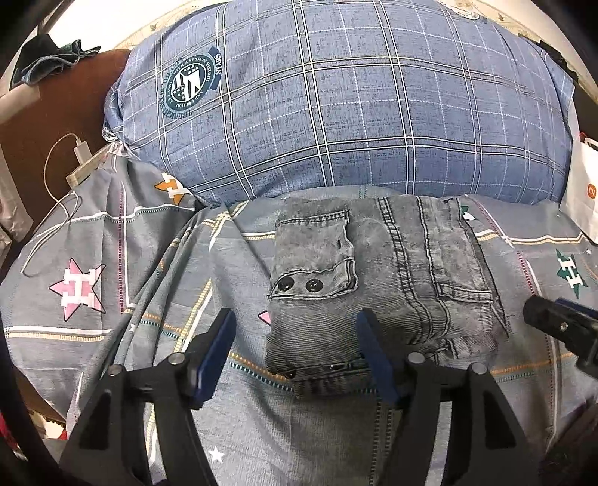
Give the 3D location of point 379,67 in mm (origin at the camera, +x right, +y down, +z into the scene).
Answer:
(140, -311, 276)

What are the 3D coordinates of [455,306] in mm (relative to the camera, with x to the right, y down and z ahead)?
(125, 43, 145)

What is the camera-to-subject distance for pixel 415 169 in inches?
14.04

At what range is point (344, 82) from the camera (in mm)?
300

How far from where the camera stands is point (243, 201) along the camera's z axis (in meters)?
0.44

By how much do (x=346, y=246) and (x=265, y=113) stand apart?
288 millimetres

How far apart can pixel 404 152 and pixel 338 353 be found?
35.1cm

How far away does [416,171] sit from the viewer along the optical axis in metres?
0.36

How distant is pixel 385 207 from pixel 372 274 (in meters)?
0.09

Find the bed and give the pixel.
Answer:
[93,239]

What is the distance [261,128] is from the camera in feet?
1.16

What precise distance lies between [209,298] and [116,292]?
0.15m

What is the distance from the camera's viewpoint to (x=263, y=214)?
1.228 ft

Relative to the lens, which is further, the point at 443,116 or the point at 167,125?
the point at 167,125

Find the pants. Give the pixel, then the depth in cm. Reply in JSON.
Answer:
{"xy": [378, 284], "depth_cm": 16.7}

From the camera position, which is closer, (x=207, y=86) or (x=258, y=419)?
(x=258, y=419)

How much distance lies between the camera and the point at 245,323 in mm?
224

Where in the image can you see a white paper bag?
(583,187)

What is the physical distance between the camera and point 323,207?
0.26m

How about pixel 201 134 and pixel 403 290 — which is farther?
pixel 201 134

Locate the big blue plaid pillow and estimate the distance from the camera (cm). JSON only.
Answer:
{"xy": [336, 112], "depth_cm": 32.6}
